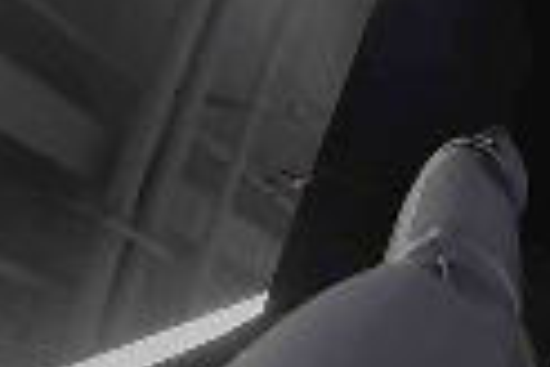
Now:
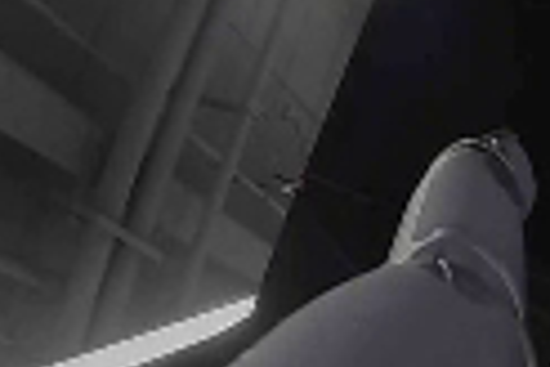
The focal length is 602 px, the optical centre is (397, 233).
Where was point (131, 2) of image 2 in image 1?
[136, 3]
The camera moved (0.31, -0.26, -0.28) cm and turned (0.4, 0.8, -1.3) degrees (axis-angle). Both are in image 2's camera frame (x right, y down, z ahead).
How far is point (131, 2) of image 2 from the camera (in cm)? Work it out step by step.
Match in image 1: (136, 3)
Lens distortion: too large to triangulate
Estimated depth ≈ 228.3 cm
